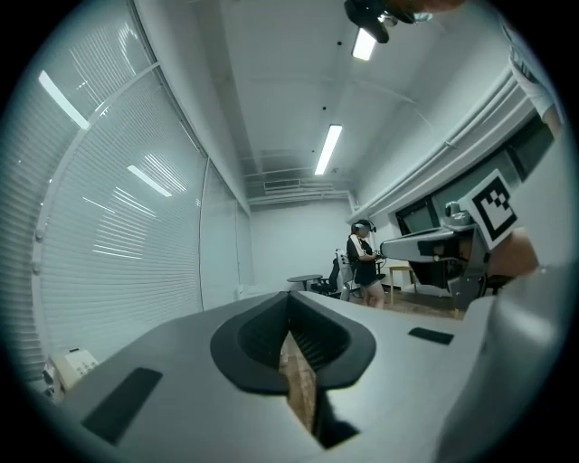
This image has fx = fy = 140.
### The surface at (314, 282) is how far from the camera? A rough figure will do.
3.0 m

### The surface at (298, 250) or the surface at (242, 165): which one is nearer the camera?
the surface at (242, 165)

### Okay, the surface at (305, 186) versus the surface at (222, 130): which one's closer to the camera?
the surface at (222, 130)

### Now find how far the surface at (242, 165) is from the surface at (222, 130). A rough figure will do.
1.1 m

